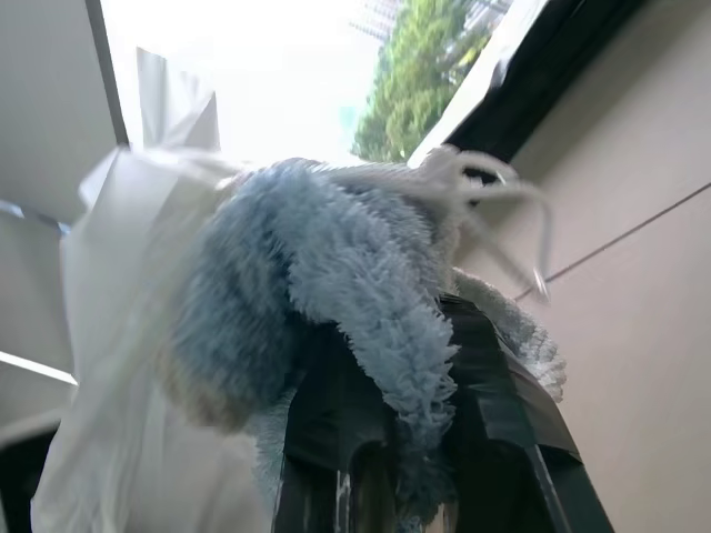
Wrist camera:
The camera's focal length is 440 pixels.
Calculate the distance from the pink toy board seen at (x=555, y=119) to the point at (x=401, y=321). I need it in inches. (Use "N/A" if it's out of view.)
N/A
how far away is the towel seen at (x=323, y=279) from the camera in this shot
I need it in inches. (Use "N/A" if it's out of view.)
2.5 inches.
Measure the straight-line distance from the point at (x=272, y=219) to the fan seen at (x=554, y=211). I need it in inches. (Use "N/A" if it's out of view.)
N/A
